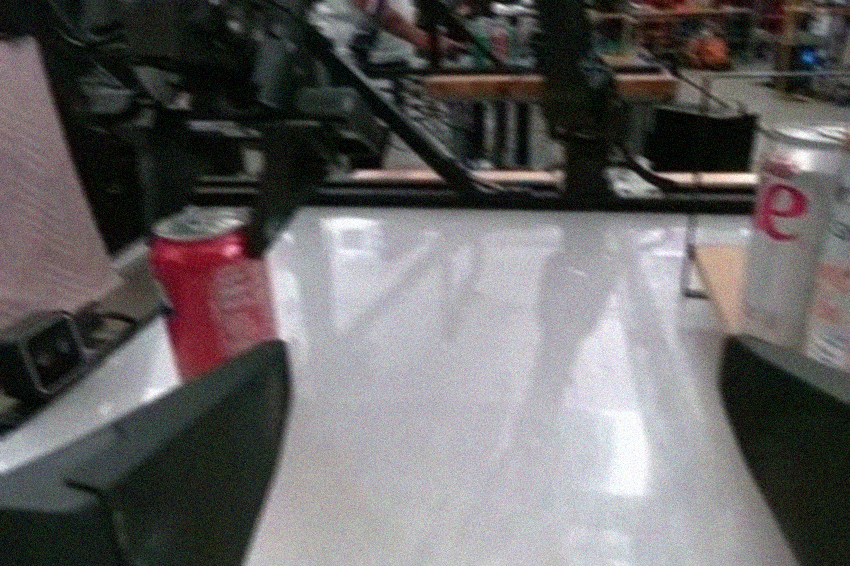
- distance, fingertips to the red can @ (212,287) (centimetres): 27.9
